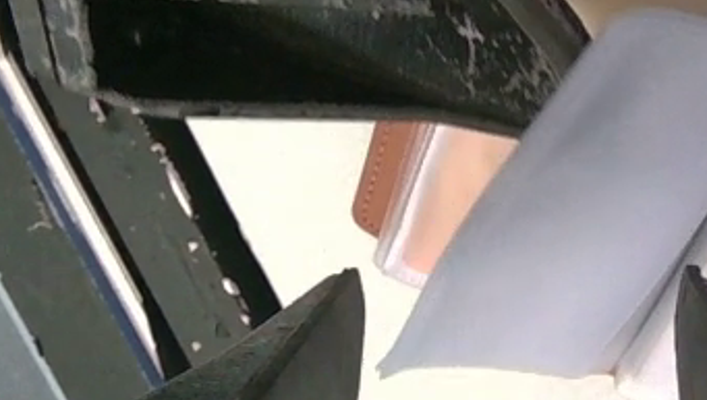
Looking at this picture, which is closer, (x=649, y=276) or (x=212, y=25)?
(x=212, y=25)

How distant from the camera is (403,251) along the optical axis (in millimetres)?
212

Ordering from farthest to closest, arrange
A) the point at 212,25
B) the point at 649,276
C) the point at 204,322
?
the point at 204,322
the point at 649,276
the point at 212,25

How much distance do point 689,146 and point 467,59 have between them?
0.05 meters

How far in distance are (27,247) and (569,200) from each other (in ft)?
0.83

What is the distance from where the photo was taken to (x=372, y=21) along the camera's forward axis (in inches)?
5.18

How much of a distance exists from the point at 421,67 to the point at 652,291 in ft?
0.25

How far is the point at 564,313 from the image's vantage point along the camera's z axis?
0.559 feet

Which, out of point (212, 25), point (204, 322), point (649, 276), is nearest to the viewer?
point (212, 25)

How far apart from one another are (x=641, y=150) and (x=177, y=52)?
2.96 inches

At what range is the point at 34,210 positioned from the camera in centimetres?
34.0

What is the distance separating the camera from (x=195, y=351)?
1.036ft

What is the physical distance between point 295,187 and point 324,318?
14.1 cm

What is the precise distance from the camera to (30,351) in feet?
1.24

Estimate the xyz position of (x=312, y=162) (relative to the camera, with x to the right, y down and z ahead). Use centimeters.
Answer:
(-1.0, -1.0, 25.4)

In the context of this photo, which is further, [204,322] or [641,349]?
[204,322]

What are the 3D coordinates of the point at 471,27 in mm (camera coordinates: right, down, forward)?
(17, -24, 126)

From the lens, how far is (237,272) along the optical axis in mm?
291

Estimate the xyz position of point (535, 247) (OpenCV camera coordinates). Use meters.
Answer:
(0.032, 0.008, 0.152)

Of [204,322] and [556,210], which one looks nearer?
[556,210]

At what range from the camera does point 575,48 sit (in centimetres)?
12.7

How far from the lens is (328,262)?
0.865ft
